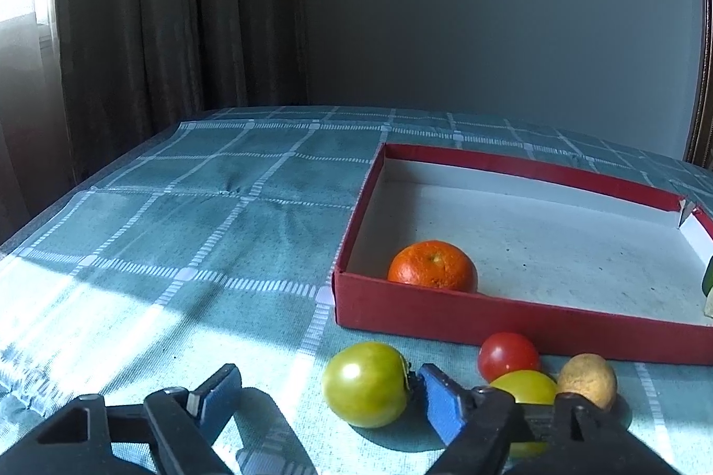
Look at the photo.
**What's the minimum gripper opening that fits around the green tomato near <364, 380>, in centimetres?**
It measures about 3.2 centimetres.

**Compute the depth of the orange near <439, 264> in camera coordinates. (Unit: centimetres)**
Somewhere near 17.7 centimetres.

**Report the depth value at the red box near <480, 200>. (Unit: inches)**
Estimated at 11.6 inches.

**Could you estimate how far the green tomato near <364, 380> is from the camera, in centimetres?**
Maybe 13.4 centimetres.

